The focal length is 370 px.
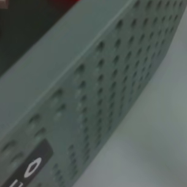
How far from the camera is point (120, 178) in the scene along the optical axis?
227mm

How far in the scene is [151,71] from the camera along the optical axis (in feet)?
0.757

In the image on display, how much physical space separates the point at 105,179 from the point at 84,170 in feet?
0.046

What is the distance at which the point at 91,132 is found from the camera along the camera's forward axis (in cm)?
17.7

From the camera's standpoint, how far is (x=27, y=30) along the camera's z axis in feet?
0.897

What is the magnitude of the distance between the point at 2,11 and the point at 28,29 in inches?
0.97

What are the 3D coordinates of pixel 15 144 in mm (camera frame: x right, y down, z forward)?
(-22, 14, 106)

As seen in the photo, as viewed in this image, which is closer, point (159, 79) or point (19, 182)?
point (19, 182)

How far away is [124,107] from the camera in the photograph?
221 mm

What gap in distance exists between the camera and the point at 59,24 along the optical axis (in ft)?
0.288

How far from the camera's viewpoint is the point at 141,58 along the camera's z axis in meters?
0.181

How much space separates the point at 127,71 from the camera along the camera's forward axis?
0.551ft

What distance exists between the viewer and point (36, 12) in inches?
11.01

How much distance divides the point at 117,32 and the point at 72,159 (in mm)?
77

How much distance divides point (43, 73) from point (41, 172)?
0.232ft

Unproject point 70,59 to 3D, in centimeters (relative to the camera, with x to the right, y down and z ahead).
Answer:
(-0.5, -0.8, 8.5)

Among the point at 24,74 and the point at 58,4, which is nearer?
the point at 24,74

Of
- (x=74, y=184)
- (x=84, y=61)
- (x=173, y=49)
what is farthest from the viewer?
(x=173, y=49)

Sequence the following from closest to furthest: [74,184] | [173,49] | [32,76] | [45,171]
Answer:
[32,76], [45,171], [74,184], [173,49]

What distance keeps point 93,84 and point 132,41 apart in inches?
1.02

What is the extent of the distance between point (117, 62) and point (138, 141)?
4.06 inches

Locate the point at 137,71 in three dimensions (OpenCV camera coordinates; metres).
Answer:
(0.022, -0.011, 0.190)

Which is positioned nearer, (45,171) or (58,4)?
(45,171)
